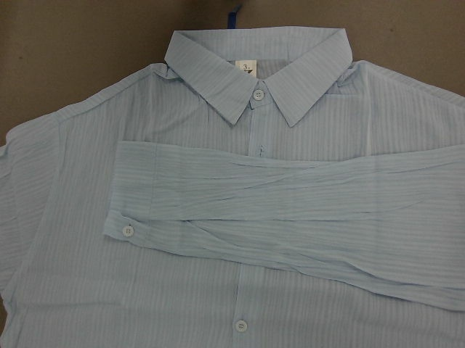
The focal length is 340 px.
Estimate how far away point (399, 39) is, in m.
0.38
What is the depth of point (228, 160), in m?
0.38
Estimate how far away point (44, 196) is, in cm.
40.5
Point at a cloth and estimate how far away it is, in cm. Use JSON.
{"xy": [80, 286], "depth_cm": 38.1}
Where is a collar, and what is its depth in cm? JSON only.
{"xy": [318, 52], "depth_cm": 38.1}
